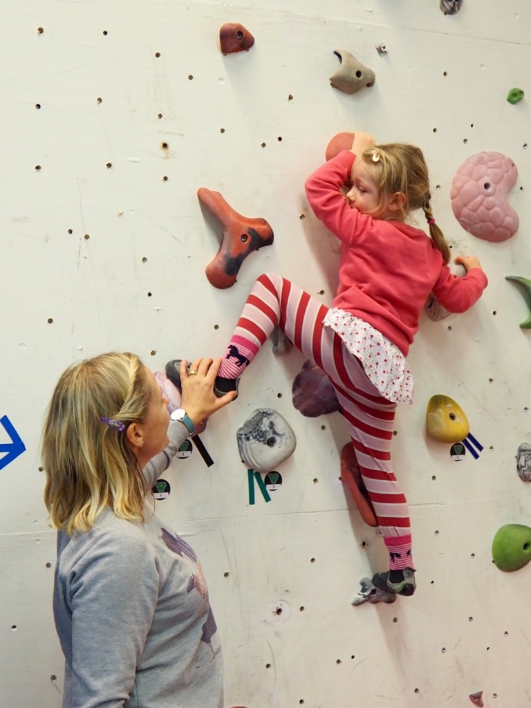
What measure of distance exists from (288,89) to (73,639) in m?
1.08

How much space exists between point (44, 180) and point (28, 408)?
41 centimetres

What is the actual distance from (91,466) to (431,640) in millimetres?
1018

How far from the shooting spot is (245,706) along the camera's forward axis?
1.43m

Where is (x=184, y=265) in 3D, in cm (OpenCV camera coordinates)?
(-16, -17, 136)

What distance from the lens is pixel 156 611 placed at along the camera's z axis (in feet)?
3.14

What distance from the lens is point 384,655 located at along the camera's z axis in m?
1.55

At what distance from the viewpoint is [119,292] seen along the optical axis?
1319 mm

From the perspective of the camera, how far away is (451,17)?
1552 mm

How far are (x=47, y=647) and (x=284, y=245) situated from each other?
0.89 m

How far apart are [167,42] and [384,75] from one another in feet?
1.55

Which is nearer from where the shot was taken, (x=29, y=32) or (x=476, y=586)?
(x=29, y=32)

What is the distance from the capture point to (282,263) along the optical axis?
1.43m

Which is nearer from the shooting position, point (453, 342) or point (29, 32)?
point (29, 32)

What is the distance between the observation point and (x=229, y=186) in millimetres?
1389

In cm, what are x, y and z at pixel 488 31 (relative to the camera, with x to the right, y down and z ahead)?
(50, -73, 158)

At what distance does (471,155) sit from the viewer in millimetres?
1576

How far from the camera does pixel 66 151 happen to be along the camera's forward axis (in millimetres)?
1275

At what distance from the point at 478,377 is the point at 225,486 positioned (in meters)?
0.65

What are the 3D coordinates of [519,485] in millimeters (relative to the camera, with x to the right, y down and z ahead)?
(602, 312, 1659)

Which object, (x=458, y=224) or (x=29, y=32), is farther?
(x=458, y=224)
